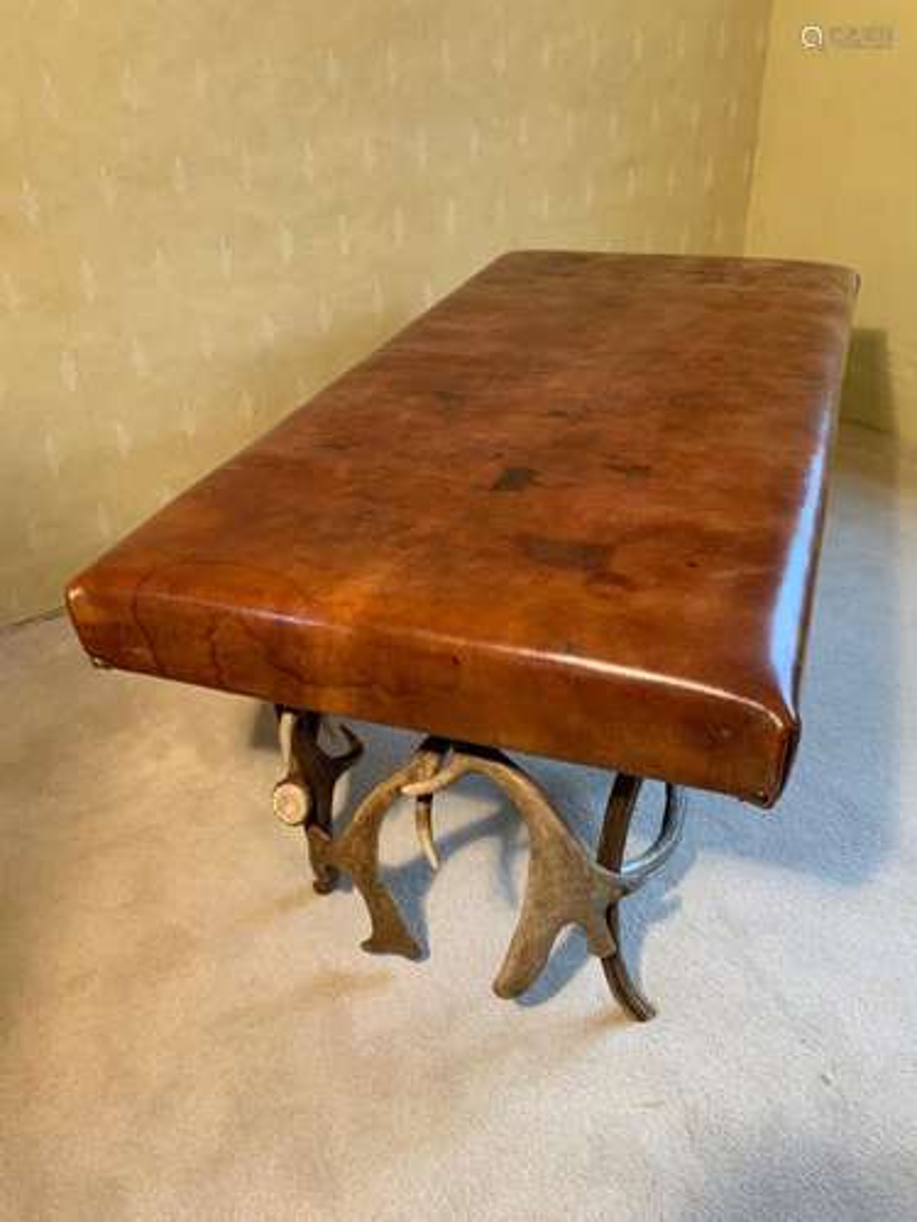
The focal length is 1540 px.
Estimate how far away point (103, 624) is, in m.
1.647
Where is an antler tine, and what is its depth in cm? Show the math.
Position in the image: (656, 846)
Edges: (627, 893), (681, 795)
Apparent span = sqrt((681 - 627)^2 + (893 - 795)^2) = 112 px
True span: about 13.0 cm
Depth = focal length * true span / apparent span = 1540 * 13.0 / 112 = 178.8 cm
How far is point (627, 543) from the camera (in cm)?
163.0
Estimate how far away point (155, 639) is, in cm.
163.4
